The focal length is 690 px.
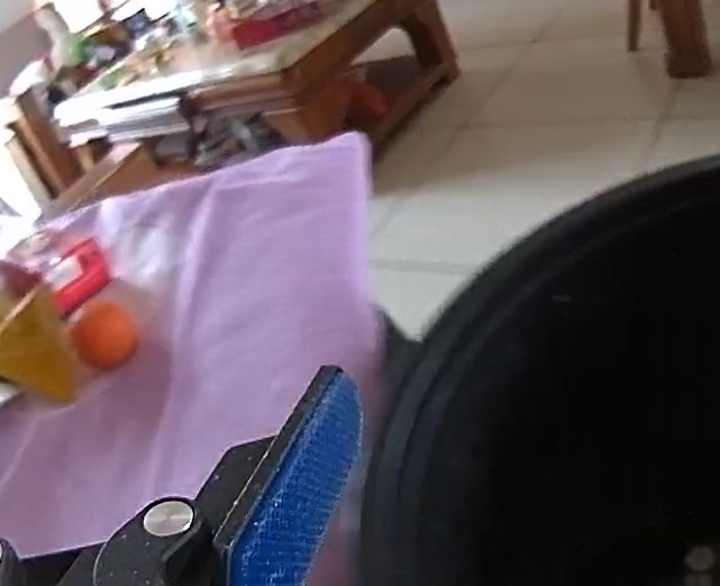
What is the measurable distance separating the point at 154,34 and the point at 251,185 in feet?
7.54

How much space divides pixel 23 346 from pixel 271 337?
16.5 centimetres

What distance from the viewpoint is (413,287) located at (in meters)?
1.55

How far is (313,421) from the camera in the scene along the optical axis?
11.3cm

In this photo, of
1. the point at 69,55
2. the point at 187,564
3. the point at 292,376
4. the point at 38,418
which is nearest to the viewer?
the point at 187,564

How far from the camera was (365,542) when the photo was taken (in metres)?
0.20

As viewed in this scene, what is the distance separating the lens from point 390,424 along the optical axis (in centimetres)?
23.2

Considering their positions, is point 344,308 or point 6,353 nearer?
point 344,308

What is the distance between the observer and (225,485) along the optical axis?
0.326 feet

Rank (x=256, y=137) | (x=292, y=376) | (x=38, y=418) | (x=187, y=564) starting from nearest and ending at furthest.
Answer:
1. (x=187, y=564)
2. (x=292, y=376)
3. (x=38, y=418)
4. (x=256, y=137)

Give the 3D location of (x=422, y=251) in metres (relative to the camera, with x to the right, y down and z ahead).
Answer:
(0.148, -0.098, 1.639)

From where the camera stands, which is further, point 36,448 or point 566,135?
point 566,135

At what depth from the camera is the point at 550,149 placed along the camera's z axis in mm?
1756

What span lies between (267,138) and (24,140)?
1.52 m

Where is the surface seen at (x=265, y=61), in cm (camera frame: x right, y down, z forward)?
(-27.2, -60.2, 178.4)

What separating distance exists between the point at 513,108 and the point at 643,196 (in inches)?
72.63

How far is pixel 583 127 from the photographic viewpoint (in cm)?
176.9

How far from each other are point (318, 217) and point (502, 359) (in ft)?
0.53

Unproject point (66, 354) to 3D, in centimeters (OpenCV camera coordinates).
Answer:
(-16.2, 3.6, 35.7)

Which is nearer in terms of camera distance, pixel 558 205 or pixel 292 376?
pixel 292 376

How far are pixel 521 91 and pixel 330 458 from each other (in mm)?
2121

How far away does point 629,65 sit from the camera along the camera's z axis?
6.382 ft

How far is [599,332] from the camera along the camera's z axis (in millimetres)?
279
